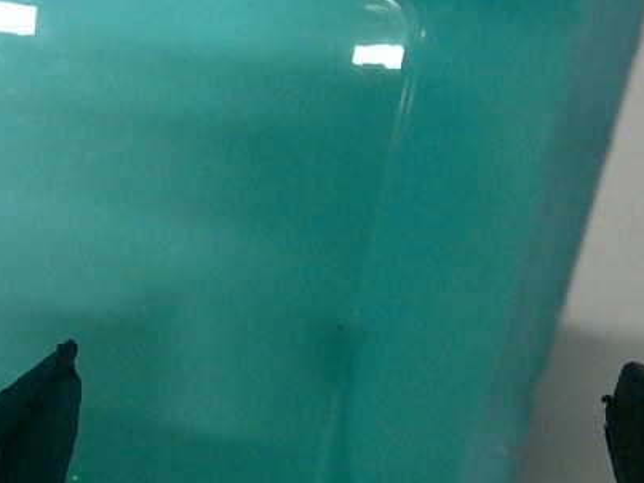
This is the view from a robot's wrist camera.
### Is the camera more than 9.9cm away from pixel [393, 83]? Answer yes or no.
Yes

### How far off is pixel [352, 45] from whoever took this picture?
13.7cm

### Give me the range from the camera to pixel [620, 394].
10.1cm

